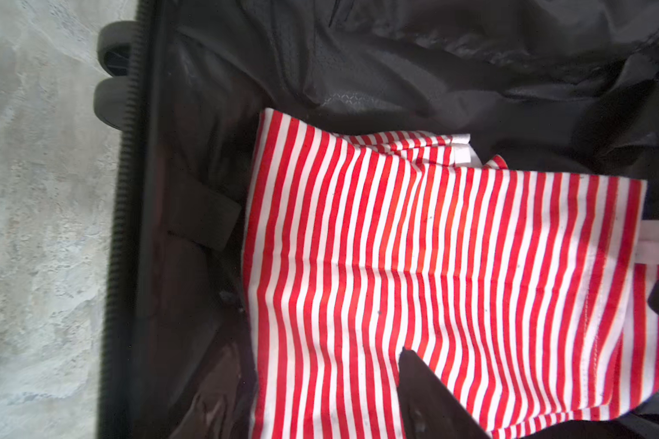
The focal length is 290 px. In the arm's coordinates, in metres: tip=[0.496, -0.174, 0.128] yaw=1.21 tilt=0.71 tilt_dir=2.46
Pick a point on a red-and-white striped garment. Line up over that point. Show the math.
Red-and-white striped garment: at (473, 266)
Where the gripper would land: (283, 321)
Offset right in the image ≈ 0.129 m
Offset up in the image ≈ 0.026 m
Image right, in the arm's axes = (cos(yaw), sin(yaw)) = (cos(1.21), sin(1.21)) = (0.353, 0.936)
Image up, in the arm's axes = (-sin(yaw), cos(yaw)) = (-0.936, 0.353)
Move = offset right × image right + offset up × image up = 0.129 × (0.353, 0.936) + 0.026 × (-0.936, 0.353) = (0.021, 0.130) m
Target = tip + move = (0.496, -0.174) + (0.021, 0.130) = (0.517, -0.044) m
Distance to move = √(0.021² + 0.130²) = 0.132 m
Lined up before the move (within 0.02 m)? 0.132 ≥ 0.02, so no
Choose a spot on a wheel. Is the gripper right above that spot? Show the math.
Wheel: at (116, 46)
Where the gripper would land: (283, 321)
Offset right in the image ≈ -0.090 m
Offset up in the image ≈ 0.132 m
Image right, in the arm's axes = (cos(yaw), sin(yaw)) = (cos(1.21), sin(1.21)) = (0.353, 0.936)
Image up, in the arm's axes = (-sin(yaw), cos(yaw)) = (-0.936, 0.353)
Move = offset right × image right + offset up × image up = -0.090 × (0.353, 0.936) + 0.132 × (-0.936, 0.353) = (-0.155, -0.038) m
Target = tip + move = (0.496, -0.174) + (-0.155, -0.038) = (0.341, -0.212) m
Distance to move = √((-0.155)² + (-0.038)²) = 0.160 m
Lined up (within 0.02 m)? 0.160 ≥ 0.02, so no
